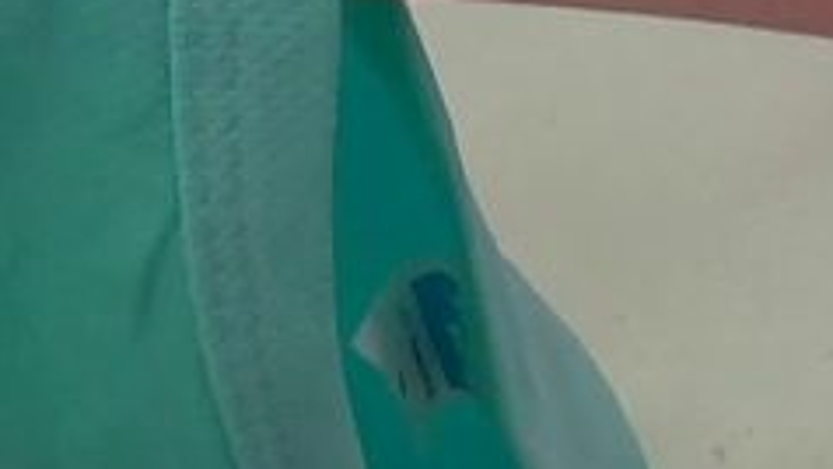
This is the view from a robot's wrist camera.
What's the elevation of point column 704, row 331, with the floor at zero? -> 0.0 centimeters.
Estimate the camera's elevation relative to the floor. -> 48.2 centimeters.
